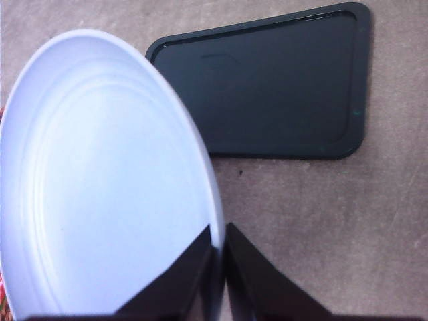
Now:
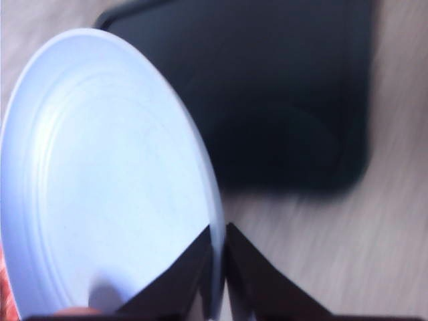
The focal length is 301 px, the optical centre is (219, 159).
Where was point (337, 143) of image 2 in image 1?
[343, 121]
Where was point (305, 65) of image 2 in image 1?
[323, 75]
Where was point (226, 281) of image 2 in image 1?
on the gripper
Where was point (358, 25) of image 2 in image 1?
[360, 54]
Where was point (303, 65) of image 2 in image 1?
[322, 75]
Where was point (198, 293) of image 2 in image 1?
on the gripper
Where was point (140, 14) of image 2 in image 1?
[197, 40]
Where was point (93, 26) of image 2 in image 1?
[154, 44]
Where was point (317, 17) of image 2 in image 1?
[333, 49]
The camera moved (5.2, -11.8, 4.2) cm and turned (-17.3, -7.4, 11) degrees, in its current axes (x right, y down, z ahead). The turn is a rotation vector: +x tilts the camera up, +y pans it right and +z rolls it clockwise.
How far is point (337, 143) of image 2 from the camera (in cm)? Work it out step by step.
Match in image 1: (343, 121)
Lens distortion: small
With the camera's turn undone = (343, 121) rotated by (17.3, 7.4, -11) degrees = (387, -17)
Disparity in y = -17 - 143 = -160 px
Pixels from centre = -17 - 159 = -176 px
Depth = (focal length * move down - pixels from centre * move ahead) / disparity = (301 * (-11.8) - (-176) * 4.2) / (-160) = (-3551.8 - (-739.2)) / (-160) = -2812.6 / (-160) = 17.6 cm
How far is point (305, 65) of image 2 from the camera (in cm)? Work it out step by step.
Match in image 1: (323, 75)
Lens distortion: small
With the camera's turn undone = (323, 75) rotated by (17.3, 7.4, -11) degrees = (358, -73)
Disparity in y = -73 - 65 = -138 px
Pixels from centre = -73 - 159 = -232 px
Depth = (focal length * move down - pixels from centre * move ahead) / disparity = (301 * (-11.8) - (-232) * 4.2) / (-138) = (-3551.8 - (-974.4)) / (-138) = -2577.4 / (-138) = 18.7 cm
